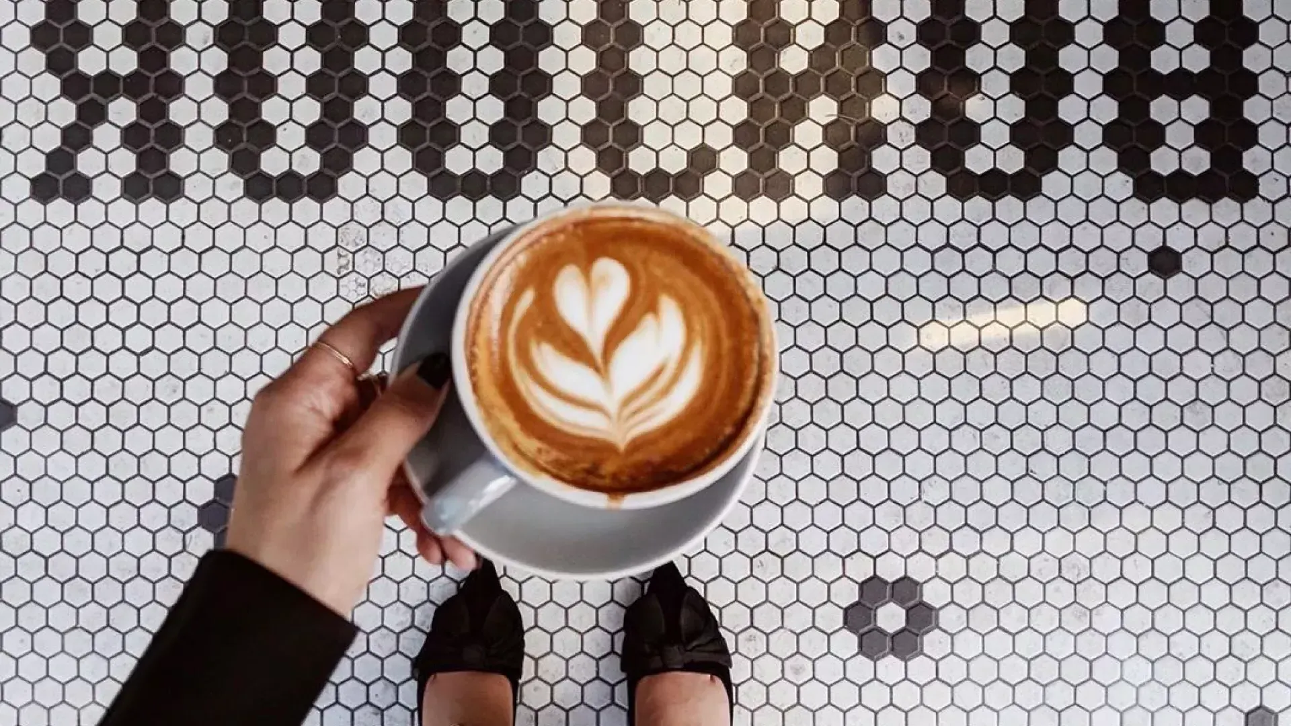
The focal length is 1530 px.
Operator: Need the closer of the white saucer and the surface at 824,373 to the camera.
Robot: white saucer
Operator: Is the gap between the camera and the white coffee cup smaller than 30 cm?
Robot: no
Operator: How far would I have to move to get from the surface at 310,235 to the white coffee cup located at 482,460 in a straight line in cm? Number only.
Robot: 37.3
